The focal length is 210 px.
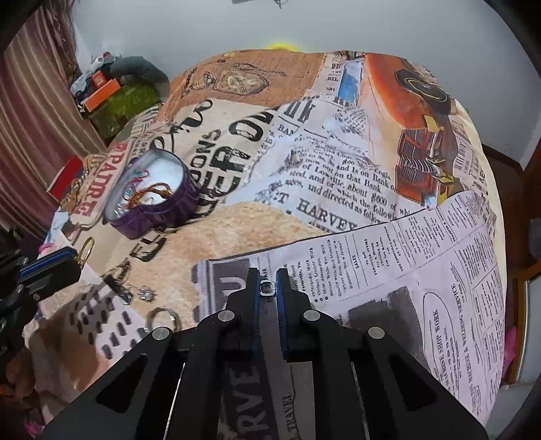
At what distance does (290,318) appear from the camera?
7.8 cm

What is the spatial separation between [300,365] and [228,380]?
0.128ft

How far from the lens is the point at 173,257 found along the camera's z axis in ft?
0.43

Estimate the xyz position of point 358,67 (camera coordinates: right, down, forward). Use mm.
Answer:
(240, -398, 379)

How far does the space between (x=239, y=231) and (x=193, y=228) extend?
0.04m

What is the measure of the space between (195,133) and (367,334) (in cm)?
27.6

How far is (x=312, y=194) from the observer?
0.15m

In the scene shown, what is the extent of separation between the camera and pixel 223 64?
424mm

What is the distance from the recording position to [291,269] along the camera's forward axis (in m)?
0.13

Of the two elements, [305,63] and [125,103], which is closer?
[305,63]

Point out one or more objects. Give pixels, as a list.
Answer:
- small silver ring [267,288]

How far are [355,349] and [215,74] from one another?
549 mm

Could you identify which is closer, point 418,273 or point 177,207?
point 418,273

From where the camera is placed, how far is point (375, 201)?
6.29 inches

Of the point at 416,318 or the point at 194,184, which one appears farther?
the point at 194,184

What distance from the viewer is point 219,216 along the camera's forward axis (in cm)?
15.2

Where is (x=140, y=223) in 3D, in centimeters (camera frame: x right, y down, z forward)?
(-11.9, -0.1, 17.6)

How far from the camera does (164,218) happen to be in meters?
0.18
